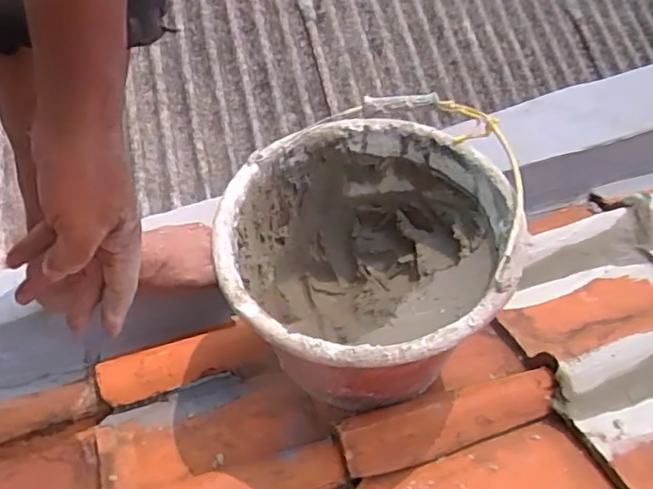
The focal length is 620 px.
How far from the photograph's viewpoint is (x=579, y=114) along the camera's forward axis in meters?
0.98

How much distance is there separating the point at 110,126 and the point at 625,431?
53.6 centimetres

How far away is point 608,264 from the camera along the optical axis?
2.570 ft

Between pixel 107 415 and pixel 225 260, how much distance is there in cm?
28.4

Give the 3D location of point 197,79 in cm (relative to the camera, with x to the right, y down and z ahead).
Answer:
(-34.3, -43.9, 166.0)

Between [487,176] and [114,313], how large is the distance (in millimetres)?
365

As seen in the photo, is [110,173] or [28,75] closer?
[110,173]

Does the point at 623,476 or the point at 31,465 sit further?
the point at 31,465

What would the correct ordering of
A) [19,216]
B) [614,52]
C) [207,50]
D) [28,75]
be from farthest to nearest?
[614,52]
[207,50]
[19,216]
[28,75]

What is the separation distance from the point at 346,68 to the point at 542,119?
3.146ft

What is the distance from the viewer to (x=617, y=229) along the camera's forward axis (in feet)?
2.67

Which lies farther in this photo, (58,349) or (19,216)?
(19,216)

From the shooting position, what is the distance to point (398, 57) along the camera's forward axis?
184.9 centimetres

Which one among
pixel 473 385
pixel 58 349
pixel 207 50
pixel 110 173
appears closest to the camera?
pixel 110 173

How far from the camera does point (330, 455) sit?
1.929 feet

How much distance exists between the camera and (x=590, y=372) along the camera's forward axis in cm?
63.2

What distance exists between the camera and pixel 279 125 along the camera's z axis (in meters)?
1.64

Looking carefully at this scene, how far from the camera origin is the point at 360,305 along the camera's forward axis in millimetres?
670

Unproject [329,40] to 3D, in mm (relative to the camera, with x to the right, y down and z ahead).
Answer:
(8, -595, 1815)

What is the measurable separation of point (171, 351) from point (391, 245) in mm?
278

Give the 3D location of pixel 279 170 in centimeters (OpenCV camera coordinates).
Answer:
(-4.8, -7.6, 63.4)

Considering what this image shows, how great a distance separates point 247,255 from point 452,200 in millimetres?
219

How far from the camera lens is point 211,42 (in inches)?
67.80
